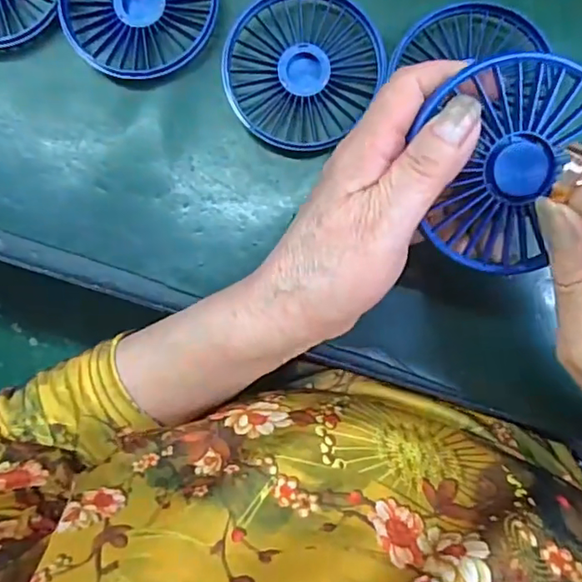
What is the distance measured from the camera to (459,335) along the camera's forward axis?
0.320 metres

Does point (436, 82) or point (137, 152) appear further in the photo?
point (137, 152)

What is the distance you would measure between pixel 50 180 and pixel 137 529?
0.700ft

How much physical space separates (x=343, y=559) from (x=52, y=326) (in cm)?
93.8

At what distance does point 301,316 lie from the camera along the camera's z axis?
0.222 meters

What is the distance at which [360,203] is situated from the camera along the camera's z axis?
209 millimetres

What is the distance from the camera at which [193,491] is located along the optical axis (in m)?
0.213

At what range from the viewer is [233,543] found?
205 millimetres

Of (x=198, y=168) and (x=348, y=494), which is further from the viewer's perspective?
(x=198, y=168)

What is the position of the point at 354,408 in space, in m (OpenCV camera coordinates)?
(0.030, 0.055, 0.271)

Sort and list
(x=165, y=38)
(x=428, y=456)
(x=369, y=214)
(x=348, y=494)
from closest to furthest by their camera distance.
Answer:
(x=369, y=214) → (x=348, y=494) → (x=428, y=456) → (x=165, y=38)

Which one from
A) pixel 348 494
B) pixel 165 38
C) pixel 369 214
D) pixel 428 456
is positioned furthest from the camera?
pixel 165 38

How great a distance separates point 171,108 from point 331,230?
0.527 feet

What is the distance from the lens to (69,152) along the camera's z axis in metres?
0.322

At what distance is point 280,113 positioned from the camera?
30.7cm

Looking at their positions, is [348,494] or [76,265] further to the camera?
[76,265]

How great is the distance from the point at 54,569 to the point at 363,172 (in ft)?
0.560

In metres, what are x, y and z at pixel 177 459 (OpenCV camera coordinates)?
(-0.046, 0.068, 0.229)

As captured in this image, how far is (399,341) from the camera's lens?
322 mm

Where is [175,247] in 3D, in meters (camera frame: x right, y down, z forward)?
(-0.067, -0.026, 0.319)

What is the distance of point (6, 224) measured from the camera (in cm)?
32.4

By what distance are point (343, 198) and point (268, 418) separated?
0.353 feet

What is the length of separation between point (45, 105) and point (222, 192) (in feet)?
0.392
